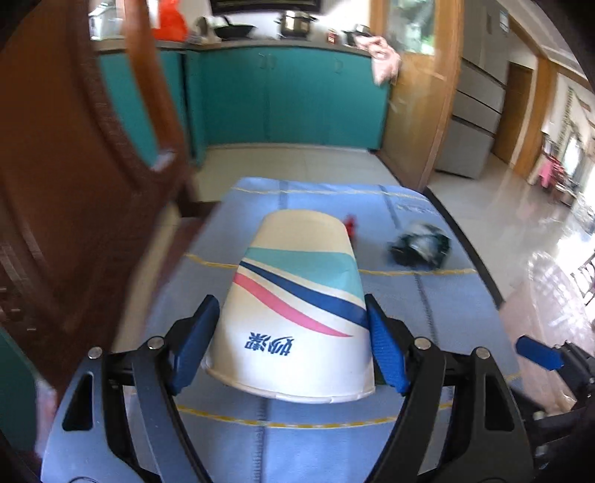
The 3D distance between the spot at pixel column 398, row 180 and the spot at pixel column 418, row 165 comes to 232 mm.
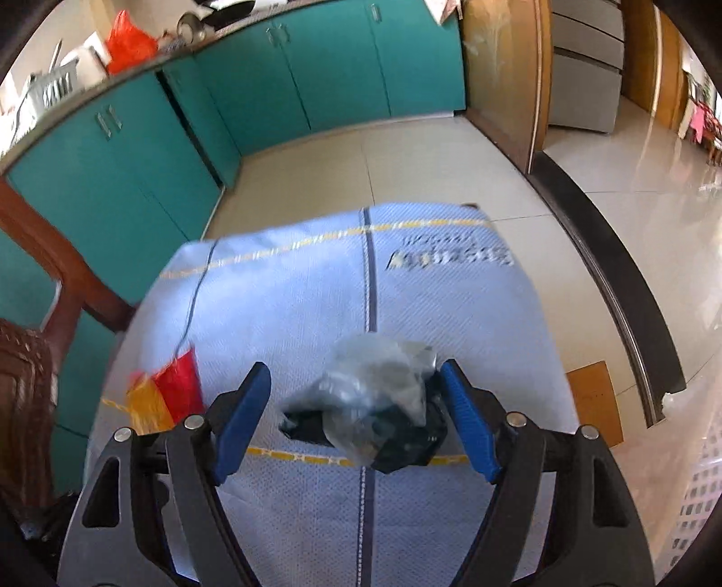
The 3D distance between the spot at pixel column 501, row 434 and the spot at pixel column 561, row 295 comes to 711 mm.
